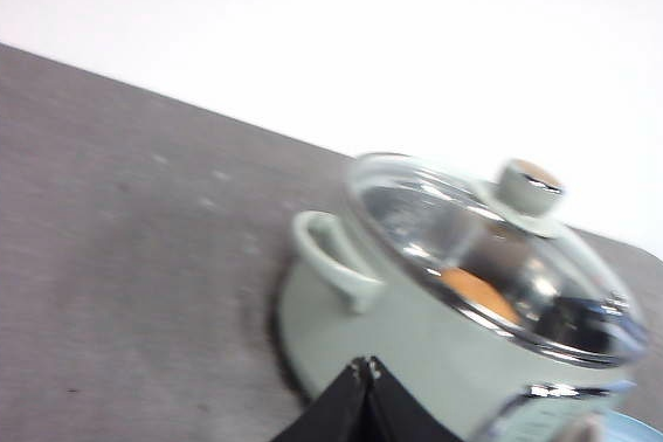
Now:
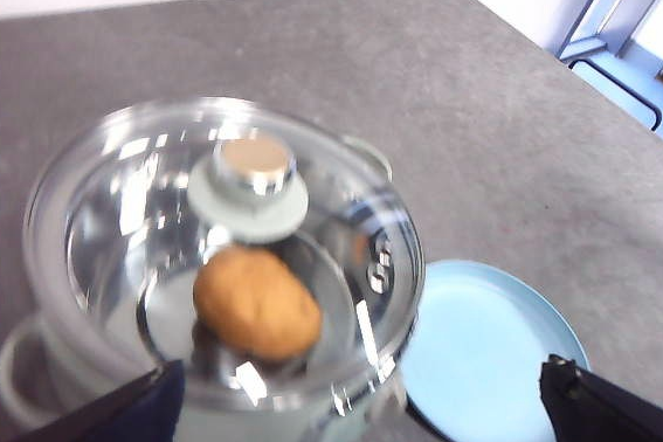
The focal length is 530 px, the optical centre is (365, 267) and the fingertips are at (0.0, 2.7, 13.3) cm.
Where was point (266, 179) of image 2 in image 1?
[544, 182]
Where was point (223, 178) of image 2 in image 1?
[512, 169]
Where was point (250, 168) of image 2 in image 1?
[534, 172]
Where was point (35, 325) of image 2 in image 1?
[326, 220]
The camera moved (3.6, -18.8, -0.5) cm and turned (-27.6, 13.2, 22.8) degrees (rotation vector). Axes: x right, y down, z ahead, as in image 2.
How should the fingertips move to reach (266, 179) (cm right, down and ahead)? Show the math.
Match in image 1: (544, 182)
Lens distortion: small
Without the rotation = (544, 182) rotated by (27.6, -13.2, -22.8) degrees = (331, -167)
Shift in y = -167 - 179 = -346 px
Pixels from centre = -167 - 267 = -434 px
Depth = (focal length × move down - pixels from centre × move ahead) / shift = (530 × (-18.8) - (-434) × (-0.5)) / (-346) = (-9964 - 217) / (-346) = -10181 / (-346) = 29.4 cm
Right of the camera = (x - centre x) × depth / focal length = (266 - 365) × 29.4 / 530 = -5.5 cm
Down from the camera = (y - centre y) × depth / focal length = (179 - 267) × 29.4 / 530 = -4.9 cm
Offset = (right, down, depth) - fingertips = (-5.5, -4.9, 29.4) - (0.0, 2.7, 13.3) = (-5.5, -7.6, 16.1) cm
If I closed now, would that point be between the fingertips? no
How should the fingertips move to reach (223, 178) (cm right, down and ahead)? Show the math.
Match in image 1: (512, 169)
Lens distortion: small
Without the rotation = (512, 169) rotated by (27.6, -13.2, -22.8) degrees = (289, -174)
Shift in y = -174 - 178 = -352 px
Pixels from centre = -174 - 267 = -441 px
Depth = (focal length × move down - pixels from centre × move ahead) / shift = (530 × (-18.8) - (-441) × (-0.5)) / (-352) = (-9964 - 220.5) / (-352) = -10184.5 / (-352) = 28.9 cm
Right of the camera = (x - centre x) × depth / focal length = (223 - 365) × 28.9 / 530 = -7.7 cm
Down from the camera = (y - centre y) × depth / focal length = (178 - 267) × 28.9 / 530 = -4.9 cm
Offset = (right, down, depth) - fingertips = (-7.7, -4.9, 28.9) - (0.0, 2.7, 13.3) = (-7.7, -7.6, 15.6) cm
If I closed now, would that point be between the fingertips? no
